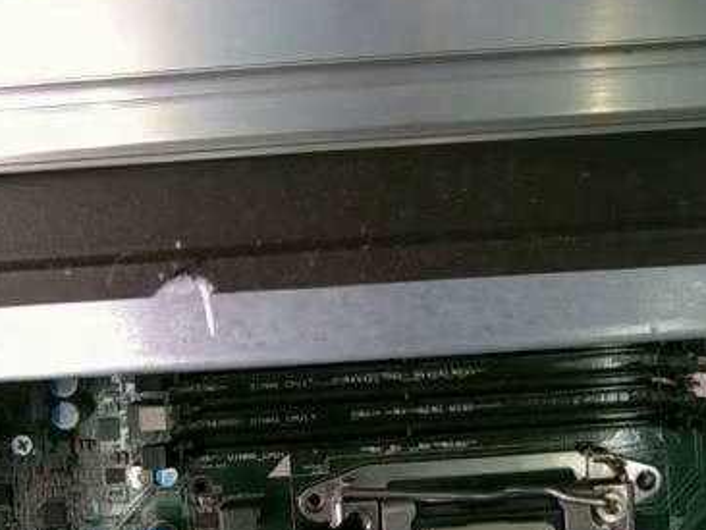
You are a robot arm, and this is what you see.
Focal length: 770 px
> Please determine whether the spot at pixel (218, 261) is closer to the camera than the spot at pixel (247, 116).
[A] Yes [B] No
A
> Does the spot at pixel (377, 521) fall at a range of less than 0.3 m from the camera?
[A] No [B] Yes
B
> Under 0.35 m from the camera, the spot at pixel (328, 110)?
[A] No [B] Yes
B
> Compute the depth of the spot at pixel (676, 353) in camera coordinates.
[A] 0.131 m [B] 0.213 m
B
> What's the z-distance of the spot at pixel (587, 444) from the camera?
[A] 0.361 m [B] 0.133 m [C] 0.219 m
C
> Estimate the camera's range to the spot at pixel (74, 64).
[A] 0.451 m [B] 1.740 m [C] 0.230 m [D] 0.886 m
C
